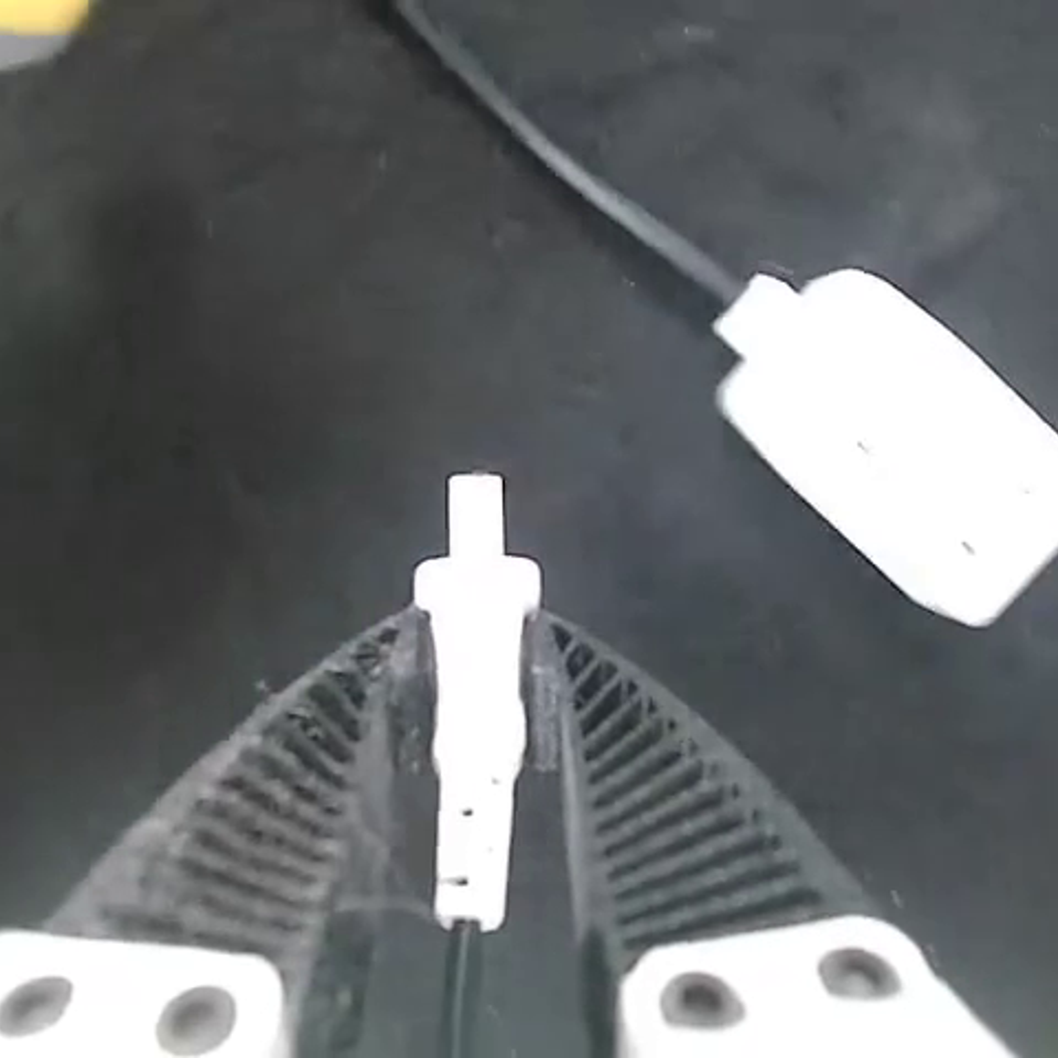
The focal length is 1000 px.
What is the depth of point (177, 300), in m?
0.158
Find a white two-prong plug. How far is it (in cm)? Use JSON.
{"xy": [468, 728], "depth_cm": 12.0}
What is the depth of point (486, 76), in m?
0.156
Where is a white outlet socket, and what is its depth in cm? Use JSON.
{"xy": [911, 439], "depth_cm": 14.9}
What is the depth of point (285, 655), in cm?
16.5
